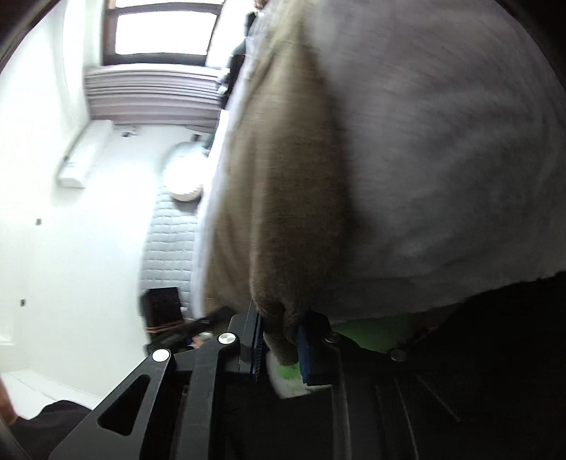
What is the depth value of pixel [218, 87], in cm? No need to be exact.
101 cm from the camera.

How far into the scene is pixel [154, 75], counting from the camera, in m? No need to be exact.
1.41 m or so.

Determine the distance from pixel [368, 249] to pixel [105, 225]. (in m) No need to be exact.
approx 2.16 m

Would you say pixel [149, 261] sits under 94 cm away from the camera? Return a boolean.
False

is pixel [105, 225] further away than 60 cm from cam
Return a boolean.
True

